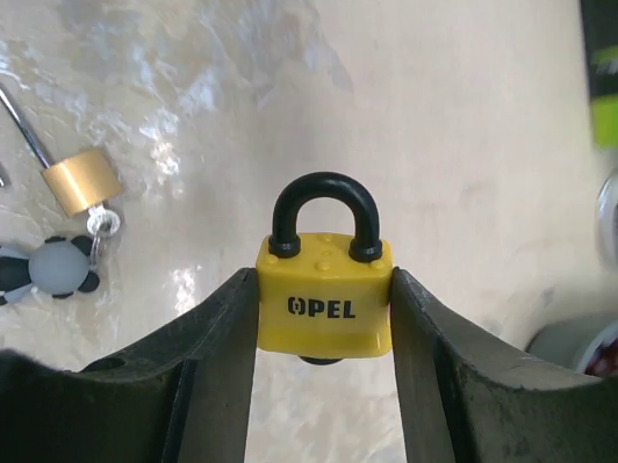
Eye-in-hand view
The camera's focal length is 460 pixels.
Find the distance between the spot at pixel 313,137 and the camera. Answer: It's roughly 11.5 inches from the lens.
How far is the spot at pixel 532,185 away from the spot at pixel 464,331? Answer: Close to 13.3 inches.
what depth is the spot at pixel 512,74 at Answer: Estimated at 14.1 inches.
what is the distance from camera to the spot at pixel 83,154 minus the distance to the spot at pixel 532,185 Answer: Depth difference is -6.0 inches.
